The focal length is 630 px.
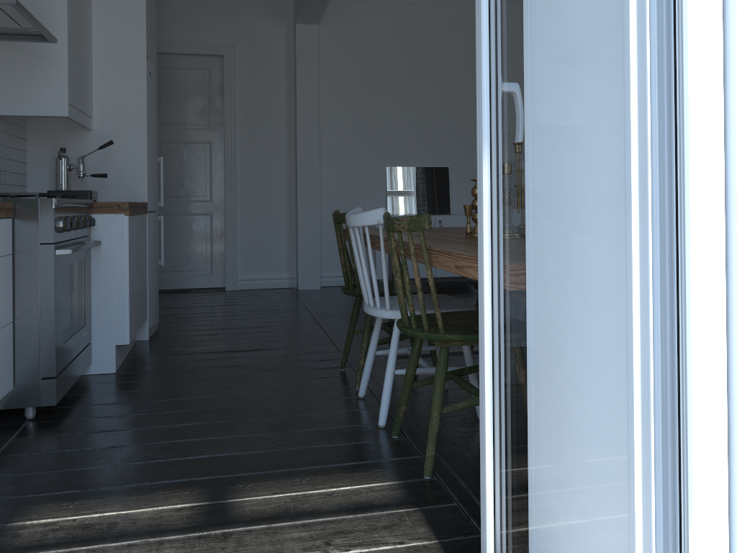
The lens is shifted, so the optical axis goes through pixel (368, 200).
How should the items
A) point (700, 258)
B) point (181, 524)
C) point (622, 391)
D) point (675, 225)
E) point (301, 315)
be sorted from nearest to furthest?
point (700, 258) → point (675, 225) → point (181, 524) → point (301, 315) → point (622, 391)

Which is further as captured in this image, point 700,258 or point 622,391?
point 622,391

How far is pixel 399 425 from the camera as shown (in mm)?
2308

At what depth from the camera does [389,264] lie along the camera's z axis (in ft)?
11.7

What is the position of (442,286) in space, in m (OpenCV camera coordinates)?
(0.75, 0.87, 6.44)

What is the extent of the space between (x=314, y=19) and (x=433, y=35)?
4.60 feet

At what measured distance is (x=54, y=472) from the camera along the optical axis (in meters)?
2.04

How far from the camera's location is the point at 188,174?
20.7 ft

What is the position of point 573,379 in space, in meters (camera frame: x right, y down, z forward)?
(4.47, 3.88, 13.79)

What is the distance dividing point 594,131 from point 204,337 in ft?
41.7

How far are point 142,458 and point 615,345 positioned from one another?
14.0 m

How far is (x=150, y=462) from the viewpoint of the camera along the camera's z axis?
2117 mm

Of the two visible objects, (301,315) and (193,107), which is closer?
(301,315)

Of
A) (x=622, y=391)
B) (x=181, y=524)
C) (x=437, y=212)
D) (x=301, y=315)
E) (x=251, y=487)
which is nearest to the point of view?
(x=181, y=524)

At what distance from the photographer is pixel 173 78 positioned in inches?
248

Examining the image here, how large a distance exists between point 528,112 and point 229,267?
946cm

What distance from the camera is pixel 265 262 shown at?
6428 millimetres

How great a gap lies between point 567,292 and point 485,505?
1371 cm

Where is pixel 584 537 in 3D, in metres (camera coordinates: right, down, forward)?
(4.26, 6.63, 12.48)

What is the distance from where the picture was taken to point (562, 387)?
13576mm

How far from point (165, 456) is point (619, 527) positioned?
13.5 m

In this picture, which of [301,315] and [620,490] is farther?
[620,490]

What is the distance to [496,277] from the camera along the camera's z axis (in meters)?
6.84
